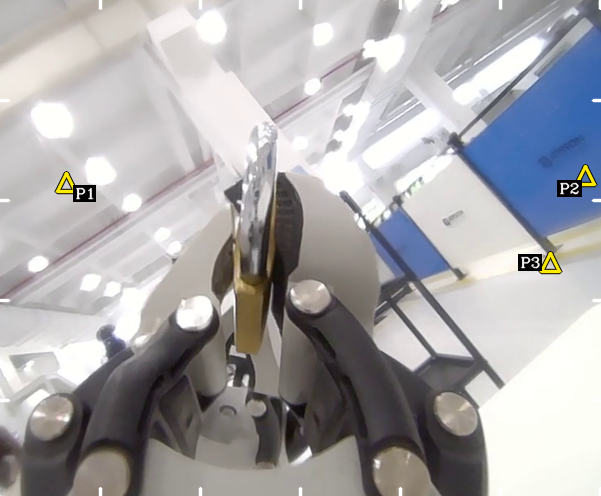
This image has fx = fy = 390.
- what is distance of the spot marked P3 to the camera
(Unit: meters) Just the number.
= 3.0
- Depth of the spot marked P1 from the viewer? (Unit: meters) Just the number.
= 3.8
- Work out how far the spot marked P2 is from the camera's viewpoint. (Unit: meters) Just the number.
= 2.5
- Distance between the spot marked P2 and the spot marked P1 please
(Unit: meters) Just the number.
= 4.4
